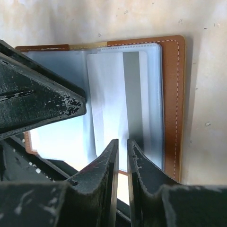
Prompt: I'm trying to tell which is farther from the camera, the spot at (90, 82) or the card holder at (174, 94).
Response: the spot at (90, 82)

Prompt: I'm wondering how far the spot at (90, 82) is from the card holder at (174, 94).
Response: approximately 6.7 centimetres

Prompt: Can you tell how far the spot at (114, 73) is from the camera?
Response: approximately 14.4 centimetres

